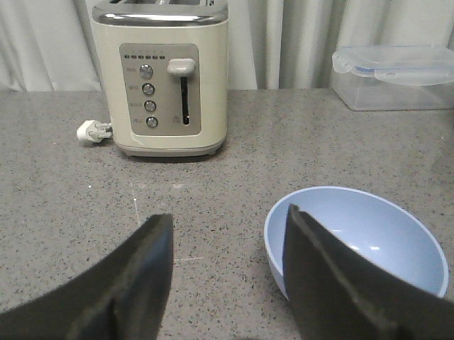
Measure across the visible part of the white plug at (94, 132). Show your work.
True span ~ 3.0 cm
Opposite edges: (93, 141), (96, 120)
Apparent span = sqrt((96 - 93)**2 + (141 - 120)**2) = 21 px
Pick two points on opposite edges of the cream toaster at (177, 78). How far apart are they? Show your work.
True span ~ 14.1 cm
Opposite edges: (103, 78), (226, 78)
Apparent span = 226 - 103 = 123 px
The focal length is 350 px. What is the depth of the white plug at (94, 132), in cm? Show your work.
Depth = focal length * true span / apparent span = 350 * 3.0 / 21 = 50.0 cm
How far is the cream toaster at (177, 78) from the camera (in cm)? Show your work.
Depth = focal length * true span / apparent span = 350 * 14.1 / 123 = 40.1 cm
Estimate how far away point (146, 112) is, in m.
0.409
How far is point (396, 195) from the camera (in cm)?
40.4
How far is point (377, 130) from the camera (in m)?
0.535
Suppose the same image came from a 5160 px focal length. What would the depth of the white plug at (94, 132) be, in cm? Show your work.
Depth = focal length * true span / apparent span = 5160 * 3.0 / 21 = 737.1 cm
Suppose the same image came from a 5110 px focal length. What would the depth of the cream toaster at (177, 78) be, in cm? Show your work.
Depth = focal length * true span / apparent span = 5110 * 14.1 / 123 = 585.8 cm
